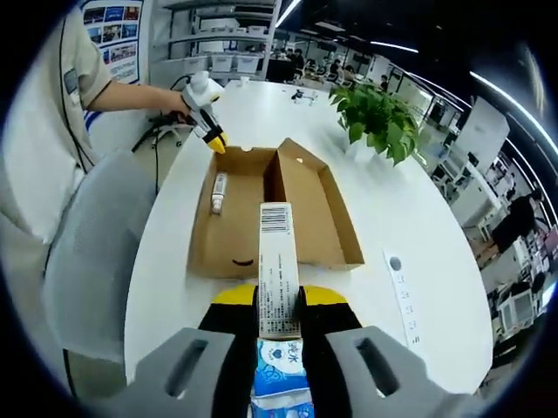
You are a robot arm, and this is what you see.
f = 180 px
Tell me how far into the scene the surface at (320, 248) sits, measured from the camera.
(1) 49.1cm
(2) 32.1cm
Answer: (2)
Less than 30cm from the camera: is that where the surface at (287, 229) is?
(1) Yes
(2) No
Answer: (1)
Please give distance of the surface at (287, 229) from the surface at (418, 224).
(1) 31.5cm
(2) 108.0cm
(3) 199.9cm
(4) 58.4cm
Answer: (4)
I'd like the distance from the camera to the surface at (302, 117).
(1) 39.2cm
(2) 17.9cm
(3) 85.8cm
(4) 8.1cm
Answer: (3)
